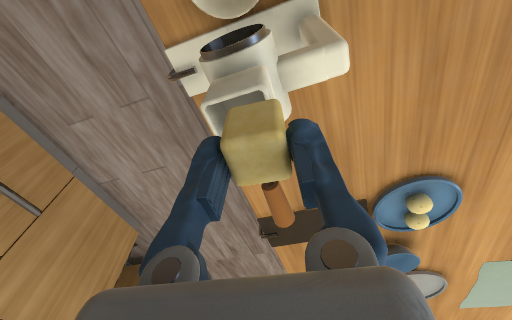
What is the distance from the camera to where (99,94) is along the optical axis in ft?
4.032

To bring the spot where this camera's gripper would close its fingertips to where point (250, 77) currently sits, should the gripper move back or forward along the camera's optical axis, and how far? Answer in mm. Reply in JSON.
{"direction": "forward", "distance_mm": 54}

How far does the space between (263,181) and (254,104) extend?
4.1 cm

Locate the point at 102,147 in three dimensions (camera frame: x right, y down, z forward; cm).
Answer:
(-94.9, -7.7, 145.4)

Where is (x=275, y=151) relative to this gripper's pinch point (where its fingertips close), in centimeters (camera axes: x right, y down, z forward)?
(0.7, 0.3, -1.9)

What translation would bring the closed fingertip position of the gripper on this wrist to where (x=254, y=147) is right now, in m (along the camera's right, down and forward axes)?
(-0.002, 0.001, -0.020)

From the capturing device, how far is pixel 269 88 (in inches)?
6.98

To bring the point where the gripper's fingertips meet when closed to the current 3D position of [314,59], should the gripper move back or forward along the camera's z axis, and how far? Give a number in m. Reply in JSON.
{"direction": "forward", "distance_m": 0.087}

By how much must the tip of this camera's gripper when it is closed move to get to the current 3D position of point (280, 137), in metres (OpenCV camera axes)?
(0.009, -0.003, -0.023)

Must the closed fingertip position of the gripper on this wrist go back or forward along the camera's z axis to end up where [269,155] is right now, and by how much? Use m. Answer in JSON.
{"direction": "back", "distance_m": 0.017}

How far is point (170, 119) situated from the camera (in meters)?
1.313

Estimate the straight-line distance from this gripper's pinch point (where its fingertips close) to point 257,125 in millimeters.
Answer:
19

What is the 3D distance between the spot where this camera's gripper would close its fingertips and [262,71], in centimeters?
8.5

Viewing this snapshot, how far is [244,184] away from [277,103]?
0.145 ft

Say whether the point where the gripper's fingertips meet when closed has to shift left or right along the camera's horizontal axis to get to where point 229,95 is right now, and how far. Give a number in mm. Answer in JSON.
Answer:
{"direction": "left", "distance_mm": 20}

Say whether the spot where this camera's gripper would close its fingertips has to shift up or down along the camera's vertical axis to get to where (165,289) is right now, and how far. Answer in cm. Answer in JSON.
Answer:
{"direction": "down", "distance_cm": 3.5}

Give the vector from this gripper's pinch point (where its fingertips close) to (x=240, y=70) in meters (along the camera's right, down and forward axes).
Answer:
(-0.015, -0.068, 0.075)

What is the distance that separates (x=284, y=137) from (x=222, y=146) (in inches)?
1.08

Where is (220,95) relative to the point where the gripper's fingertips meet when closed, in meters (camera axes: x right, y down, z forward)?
(-0.027, -0.040, 0.046)

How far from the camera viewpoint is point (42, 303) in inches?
45.62
